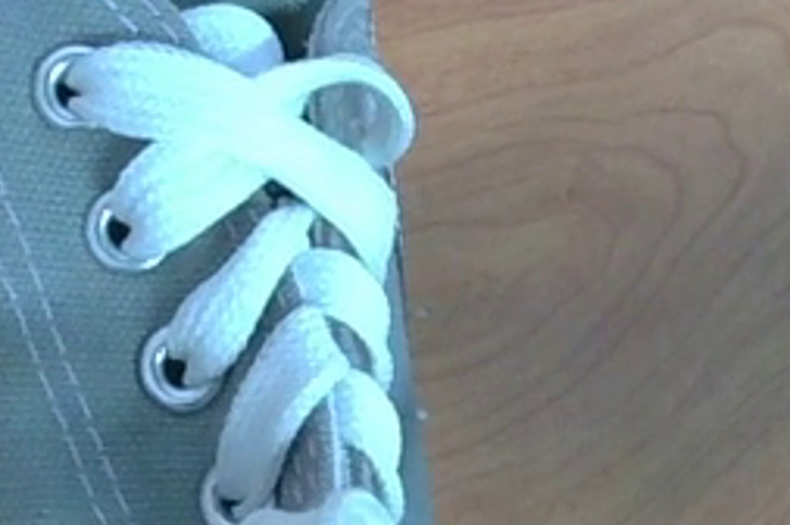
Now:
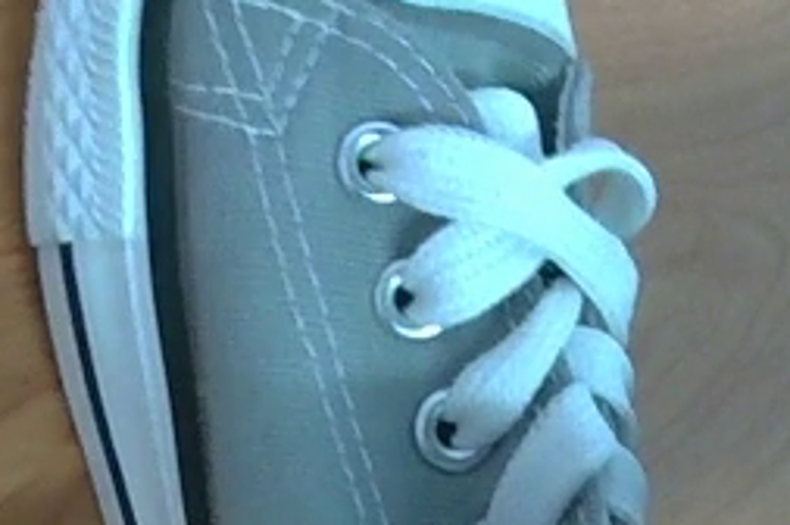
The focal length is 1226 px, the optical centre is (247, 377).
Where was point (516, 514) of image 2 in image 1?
[245, 451]
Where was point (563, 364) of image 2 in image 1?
[290, 286]
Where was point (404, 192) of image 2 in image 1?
[100, 115]
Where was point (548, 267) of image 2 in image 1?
[271, 186]
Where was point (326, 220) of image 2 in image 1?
[25, 153]
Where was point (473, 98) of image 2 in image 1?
[184, 14]
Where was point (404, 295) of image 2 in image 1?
[119, 227]
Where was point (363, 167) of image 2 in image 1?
[62, 94]
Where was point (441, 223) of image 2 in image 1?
[141, 145]
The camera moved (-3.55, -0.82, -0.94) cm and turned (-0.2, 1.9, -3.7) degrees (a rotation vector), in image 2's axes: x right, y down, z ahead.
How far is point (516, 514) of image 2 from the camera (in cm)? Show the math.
Match in image 1: (245, 451)
Lens distortion: small
With the camera's turn undone = (245, 451) rotated by (0.2, -1.9, 3.7) degrees = (200, 445)
Shift in x = 200 - 516 = -316 px
Pixels from centre = 200 - 247 = -47 px
Depth = (focal length * move right - pixels from centre * move ahead) / shift = (1226 * (-3.55) - (-47) * (-0.94)) / (-316) = (-4352.3 - 44.18) / (-316) = -4396.48 / (-316) = 13.9 cm
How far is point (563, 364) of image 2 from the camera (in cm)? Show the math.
Match in image 1: (290, 286)
Lens distortion: small
With the camera's turn undone = (290, 286) rotated by (0.2, -1.9, 3.7) degrees = (255, 283)
Shift in x = 255 - 563 = -308 px
Pixels from centre = 255 - 247 = 8 px
Depth = (focal length * move right - pixels from centre * move ahead) / shift = (1226 * (-3.55) - 8 * (-0.94)) / (-308) = (-4352.3 - (-7.52)) / (-308) = -4344.78 / (-308) = 14.1 cm
